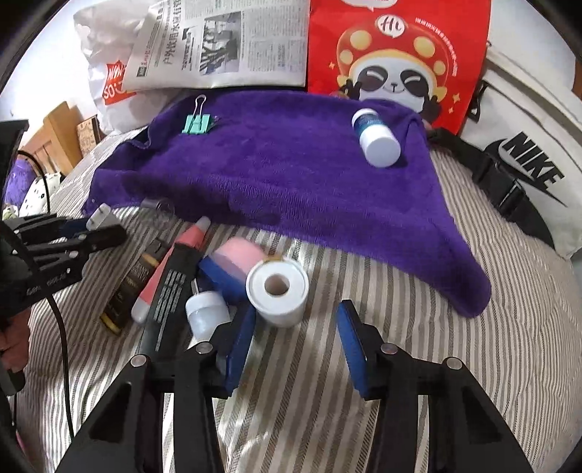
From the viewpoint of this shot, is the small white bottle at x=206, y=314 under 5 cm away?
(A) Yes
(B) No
B
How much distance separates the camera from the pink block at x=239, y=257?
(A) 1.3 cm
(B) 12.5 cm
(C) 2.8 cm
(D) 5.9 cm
B
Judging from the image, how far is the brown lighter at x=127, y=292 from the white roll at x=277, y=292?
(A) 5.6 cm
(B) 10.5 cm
B
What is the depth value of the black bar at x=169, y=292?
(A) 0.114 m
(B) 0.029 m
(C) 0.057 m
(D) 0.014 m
A
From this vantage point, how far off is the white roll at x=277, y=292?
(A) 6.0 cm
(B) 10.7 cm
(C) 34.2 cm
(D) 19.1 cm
B
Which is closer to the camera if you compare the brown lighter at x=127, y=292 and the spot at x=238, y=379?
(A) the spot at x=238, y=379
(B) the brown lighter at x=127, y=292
A
